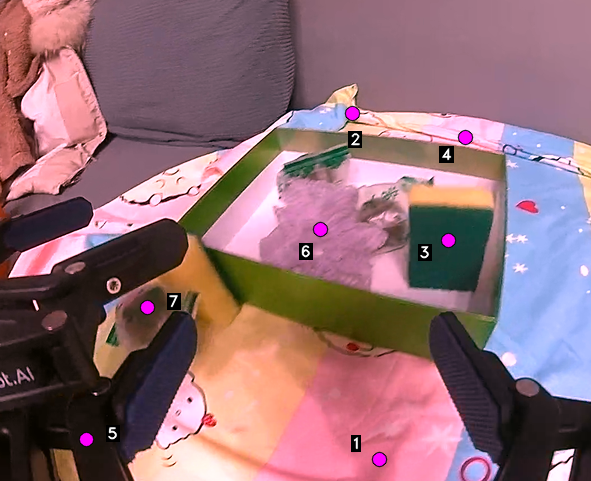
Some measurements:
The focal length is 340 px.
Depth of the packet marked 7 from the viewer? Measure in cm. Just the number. 25.6
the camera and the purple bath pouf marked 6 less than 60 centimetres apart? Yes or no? Yes.
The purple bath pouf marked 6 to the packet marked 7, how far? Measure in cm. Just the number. 15.7
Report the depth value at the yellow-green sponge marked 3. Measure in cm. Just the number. 23.7
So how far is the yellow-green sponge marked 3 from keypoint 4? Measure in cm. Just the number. 28.3
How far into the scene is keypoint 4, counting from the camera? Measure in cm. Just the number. 43.8
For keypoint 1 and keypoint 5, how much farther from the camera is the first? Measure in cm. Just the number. 13.7
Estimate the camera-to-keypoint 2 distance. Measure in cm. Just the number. 54.6
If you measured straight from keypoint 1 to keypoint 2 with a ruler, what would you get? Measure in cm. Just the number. 50.9
